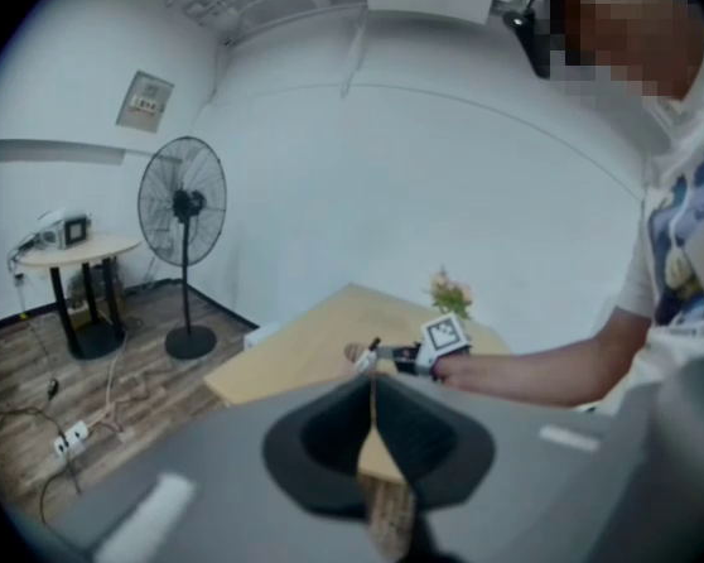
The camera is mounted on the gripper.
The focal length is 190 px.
pixel (509, 145) distance to camera (m):
0.801
est. distance pixel (442, 157) to pixel (310, 273) (m):
1.171
range to pixel (336, 224) (m):
1.249
pixel (445, 164) depth (from camera) (m):
0.960
pixel (433, 336) z distance from camera (m):
0.322
pixel (442, 157) depth from viewpoint (m):
0.958
estimated depth of pixel (310, 273) (m):
1.376
pixel (471, 192) distance from viewpoint (m):
0.946
